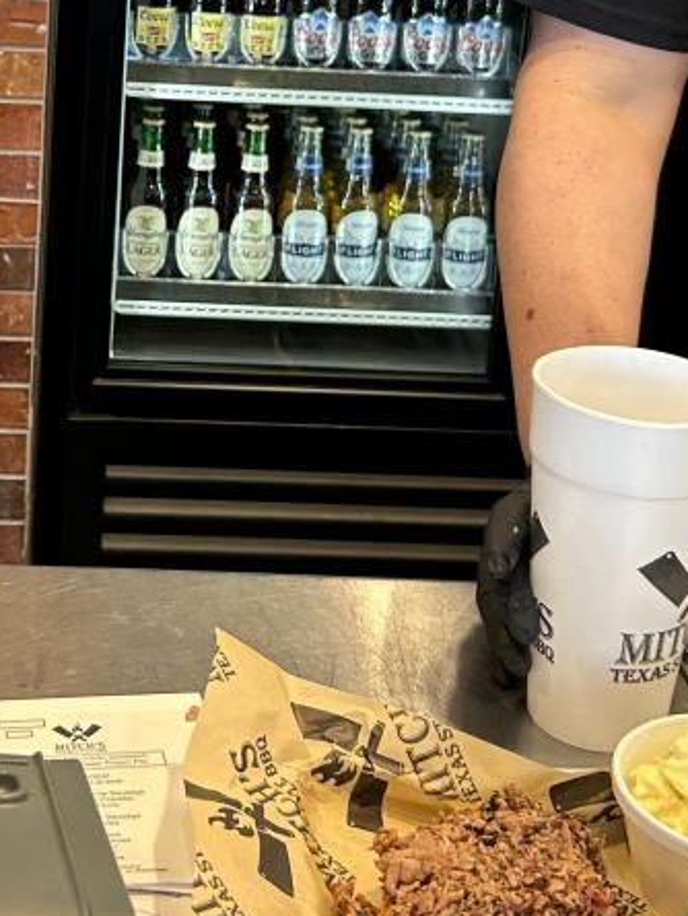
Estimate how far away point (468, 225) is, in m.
3.19
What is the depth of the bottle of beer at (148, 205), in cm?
312.5
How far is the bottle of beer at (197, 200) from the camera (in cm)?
312.3
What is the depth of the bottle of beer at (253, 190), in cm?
315.4
